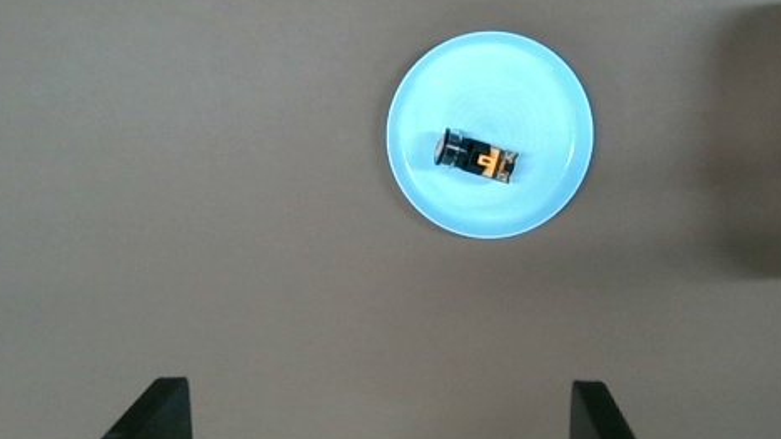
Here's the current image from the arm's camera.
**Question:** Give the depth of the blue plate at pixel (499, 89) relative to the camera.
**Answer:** Depth: 592 millimeters.

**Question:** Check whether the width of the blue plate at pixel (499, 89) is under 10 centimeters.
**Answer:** no

